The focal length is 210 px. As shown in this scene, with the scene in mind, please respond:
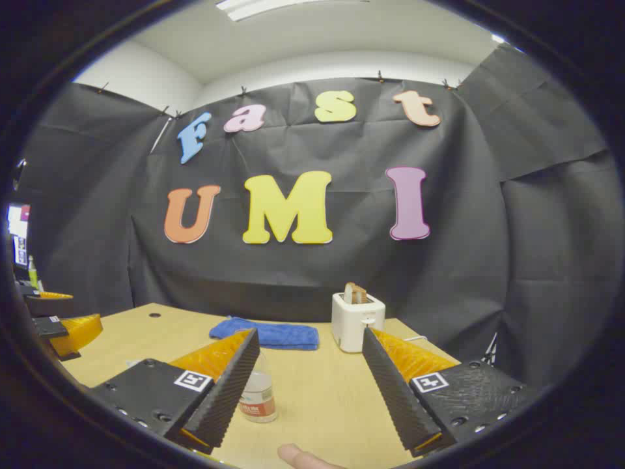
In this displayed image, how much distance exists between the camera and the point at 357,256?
28.96 inches

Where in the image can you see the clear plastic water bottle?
(257, 397)

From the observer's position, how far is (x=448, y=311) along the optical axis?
0.628m

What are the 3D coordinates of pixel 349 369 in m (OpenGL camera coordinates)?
(0.092, -0.387, -0.417)

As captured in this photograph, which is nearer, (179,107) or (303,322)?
(303,322)

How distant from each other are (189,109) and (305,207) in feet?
5.283

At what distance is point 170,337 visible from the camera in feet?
1.631

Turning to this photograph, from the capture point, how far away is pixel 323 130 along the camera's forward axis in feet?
2.797

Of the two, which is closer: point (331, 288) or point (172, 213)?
point (331, 288)

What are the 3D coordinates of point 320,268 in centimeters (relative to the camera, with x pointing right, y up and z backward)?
(3.0, -14.0, -75.9)

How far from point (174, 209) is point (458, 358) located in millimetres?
1601

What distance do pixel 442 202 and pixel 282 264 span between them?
66.5 cm

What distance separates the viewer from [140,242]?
92.2cm

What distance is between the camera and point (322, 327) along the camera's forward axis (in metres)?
0.719

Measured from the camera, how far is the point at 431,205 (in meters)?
0.670

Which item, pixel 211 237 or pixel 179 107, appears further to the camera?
pixel 179 107

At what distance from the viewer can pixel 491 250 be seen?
0.578 meters

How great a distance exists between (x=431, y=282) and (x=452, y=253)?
0.145m
